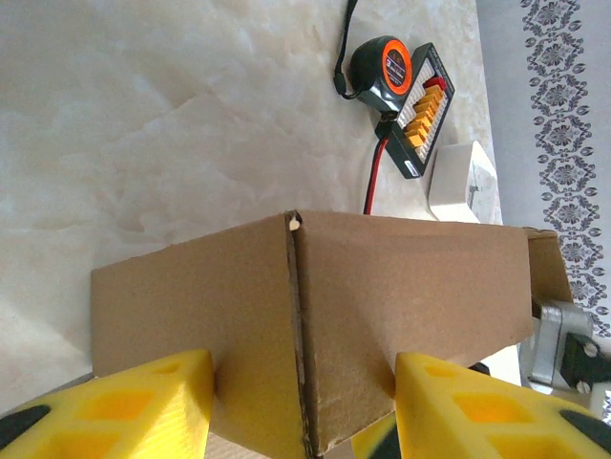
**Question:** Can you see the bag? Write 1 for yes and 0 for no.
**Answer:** 0

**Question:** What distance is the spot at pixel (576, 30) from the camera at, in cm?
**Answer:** 52.9 centimeters

